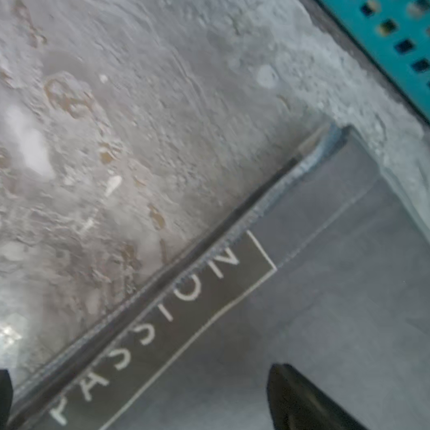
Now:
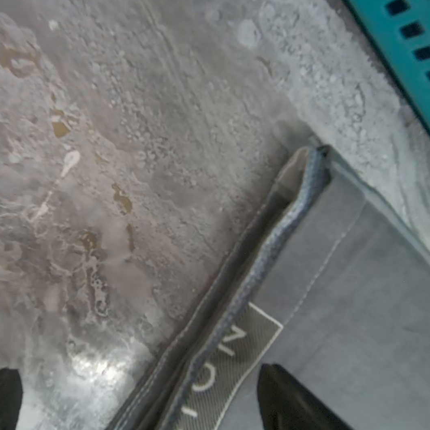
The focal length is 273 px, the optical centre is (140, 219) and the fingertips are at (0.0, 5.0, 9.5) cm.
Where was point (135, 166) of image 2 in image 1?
[168, 188]
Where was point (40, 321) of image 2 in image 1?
[83, 322]
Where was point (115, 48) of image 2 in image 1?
[152, 93]
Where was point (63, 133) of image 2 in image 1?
[108, 161]
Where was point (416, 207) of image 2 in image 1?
out of view
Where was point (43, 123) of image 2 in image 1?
[92, 153]
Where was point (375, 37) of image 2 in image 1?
[389, 72]
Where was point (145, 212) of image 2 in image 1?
[176, 229]
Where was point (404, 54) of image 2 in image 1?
[419, 86]
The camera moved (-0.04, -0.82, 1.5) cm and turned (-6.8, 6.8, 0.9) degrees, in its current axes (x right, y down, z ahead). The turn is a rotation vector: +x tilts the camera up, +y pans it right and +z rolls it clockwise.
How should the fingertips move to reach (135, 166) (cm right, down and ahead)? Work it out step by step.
In image 1: (168, 188)
Lens distortion: small, but non-square pixels can throw off triangulation
Depth ≈ 10.7 cm
Right of the camera ≈ -0.2 cm
Down from the camera ≈ -1.9 cm
From the fingertips = (right, down, depth) − fingertips = (-0.2, -1.9, 10.7) − (0.0, 5.0, 9.5) = (-0.2, -6.9, 1.2) cm
Would closing now pinch that exact spot? no
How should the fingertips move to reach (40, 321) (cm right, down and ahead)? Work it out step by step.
In image 1: (83, 322)
Lens distortion: small
Corrected for the turn = (83, 322) rotated by (6.8, -6.8, -0.9) degrees = (52, 290)
Parallax in y = 290 − 321 = -31 px
Pixels from centre = 290 − 219 = 71 px
Depth = (focal length × move down − pixels from centre × move ahead) / parallax = (273 × (-0.82) − 71 × 1.5) / (-31) = (-223.86 − 106.5) / (-31) = -330.36 / (-31) = 10.7 cm
Right of the camera ≈ -3.9 cm
Down from the camera ≈ 3.7 cm
From the fingertips = (right, down, depth) − fingertips = (-3.9, 3.7, 10.7) − (0.0, 5.0, 9.5) = (-3.9, -1.3, 1.2) cm
Would closing now pinch that exact spot? no
